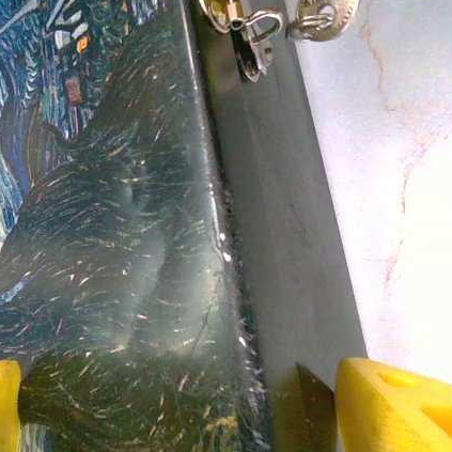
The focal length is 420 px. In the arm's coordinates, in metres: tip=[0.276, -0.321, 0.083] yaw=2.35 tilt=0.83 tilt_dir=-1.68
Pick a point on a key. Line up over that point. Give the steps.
Key: at (329, 1)
Spot straight below the gripper: (182, 382)
Gap right in the image ≈ 0.033 m
Gap up in the image ≈ 0.089 m
Image right, in the arm's axes = (cos(yaw), sin(yaw)) = (cos(2.35), sin(2.35)) = (-0.703, 0.711)
Image up, in the arm's axes = (-sin(yaw), cos(yaw)) = (-0.711, -0.703)
Move = gap right × image right + gap up × image up = 0.033 × (-0.703, 0.711) + 0.089 × (-0.711, -0.703) = (-0.086, -0.039) m
Target = tip + move = (0.276, -0.321) + (-0.086, -0.039) = (0.190, -0.360) m
Distance to move = √((-0.086)² + (-0.039)²) = 0.094 m
Lined up before the move (within 0.02 m)? 0.094 ≥ 0.02, so no
